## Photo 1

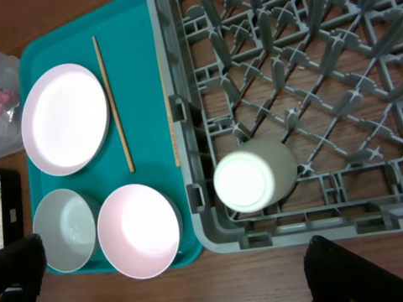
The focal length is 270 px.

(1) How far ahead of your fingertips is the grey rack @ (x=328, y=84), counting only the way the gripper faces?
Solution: The grey rack @ (x=328, y=84) lies ahead of the gripper tips, along the gripper axis, by 25.3 centimeters.
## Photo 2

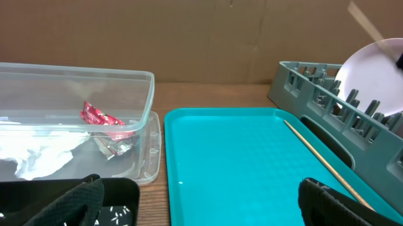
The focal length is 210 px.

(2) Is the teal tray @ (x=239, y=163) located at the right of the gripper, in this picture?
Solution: yes
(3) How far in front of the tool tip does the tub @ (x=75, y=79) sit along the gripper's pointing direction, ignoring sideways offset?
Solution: The axial distance from the jaws to the tub @ (x=75, y=79) is 28.7 centimeters.
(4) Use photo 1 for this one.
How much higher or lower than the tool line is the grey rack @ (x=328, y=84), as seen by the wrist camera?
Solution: In the wrist view, the vertical jog that puts the tool tip in line with the grey rack @ (x=328, y=84) is 0.9 centimeters up.
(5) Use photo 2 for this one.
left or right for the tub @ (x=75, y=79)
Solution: The lateral correction needed for the tub @ (x=75, y=79) is to the left.
